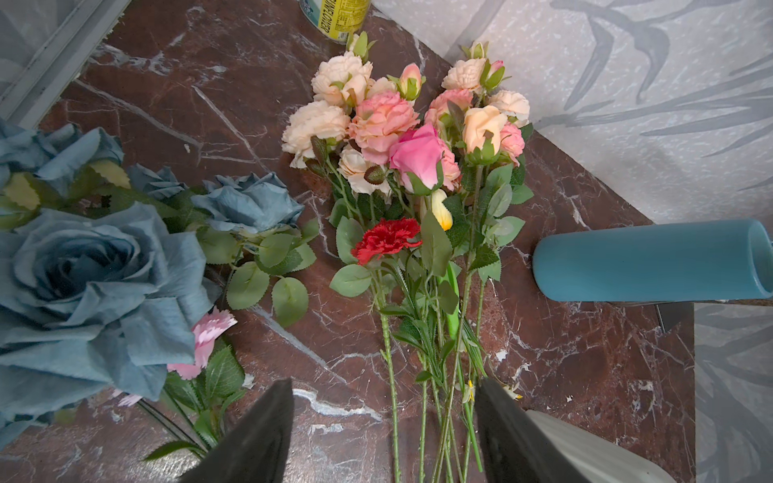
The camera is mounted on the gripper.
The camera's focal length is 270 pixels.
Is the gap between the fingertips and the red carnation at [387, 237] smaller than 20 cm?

Yes.

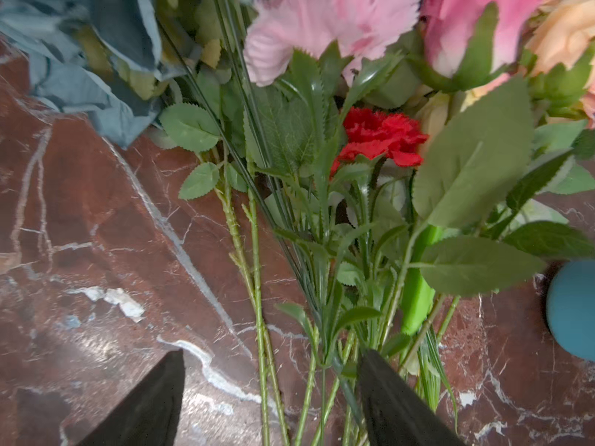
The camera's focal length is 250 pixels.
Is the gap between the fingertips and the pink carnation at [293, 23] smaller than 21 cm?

Yes.

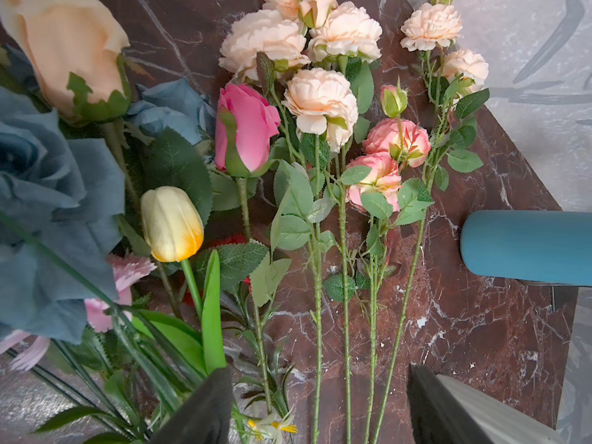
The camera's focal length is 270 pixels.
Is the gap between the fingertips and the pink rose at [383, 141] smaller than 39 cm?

Yes.

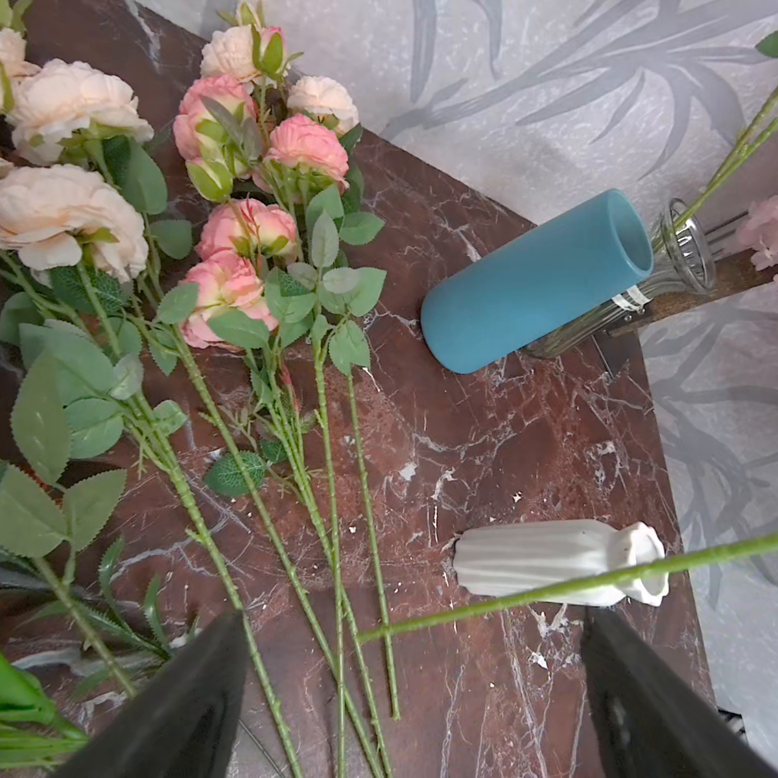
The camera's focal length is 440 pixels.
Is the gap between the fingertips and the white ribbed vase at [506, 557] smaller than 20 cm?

No.

